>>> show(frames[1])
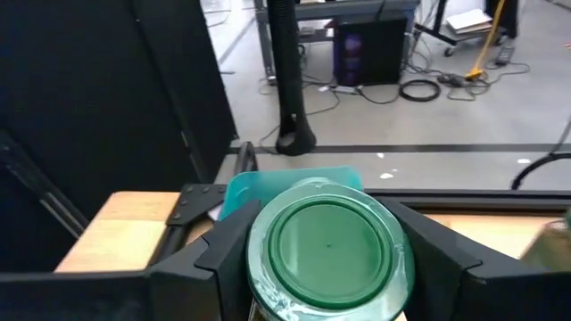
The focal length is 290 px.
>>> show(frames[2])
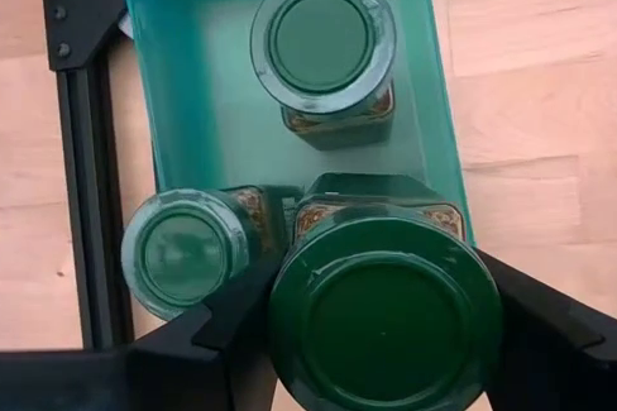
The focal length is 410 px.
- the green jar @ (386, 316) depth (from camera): 3.0 inches
